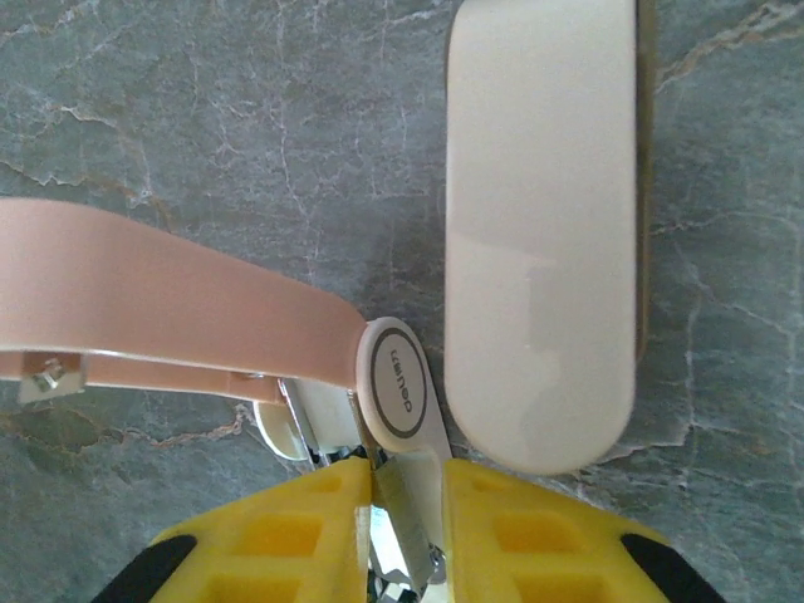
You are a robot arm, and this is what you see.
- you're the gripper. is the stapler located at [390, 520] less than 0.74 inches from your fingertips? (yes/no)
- yes
